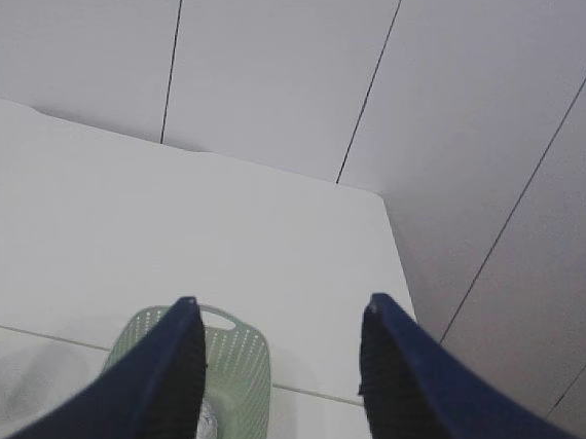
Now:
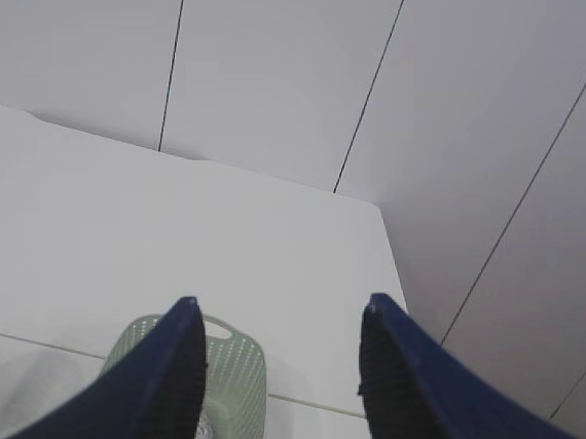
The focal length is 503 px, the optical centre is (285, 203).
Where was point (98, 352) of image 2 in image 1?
[102, 343]
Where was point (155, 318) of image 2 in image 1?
[159, 310]
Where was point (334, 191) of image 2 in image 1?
[337, 182]
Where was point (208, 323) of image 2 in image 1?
[211, 315]
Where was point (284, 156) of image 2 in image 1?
[286, 147]
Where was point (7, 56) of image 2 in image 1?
[8, 49]
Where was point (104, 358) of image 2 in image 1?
[108, 350]
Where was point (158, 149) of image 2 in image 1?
[160, 141]
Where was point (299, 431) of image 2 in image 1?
[304, 420]
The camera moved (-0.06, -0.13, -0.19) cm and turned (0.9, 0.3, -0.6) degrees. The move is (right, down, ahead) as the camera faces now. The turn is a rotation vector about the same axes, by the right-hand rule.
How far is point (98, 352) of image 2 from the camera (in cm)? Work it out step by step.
Same point in image 1: (102, 343)
Lens distortion: small
Without the rotation = (102, 343) rotated by (-0.9, -0.3, 0.6) degrees = (97, 350)
Shift in y = 350 − 352 = -2 px, too small to triangulate
Estimated depth ≈ 59.5 cm
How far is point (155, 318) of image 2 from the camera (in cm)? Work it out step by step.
Same point in image 1: (159, 310)
Lens distortion: small
Without the rotation = (159, 310) rotated by (-0.9, -0.3, 0.6) degrees = (155, 317)
Shift in y = 317 − 318 = -1 px, too small to triangulate
Estimated depth ≈ 54.4 cm
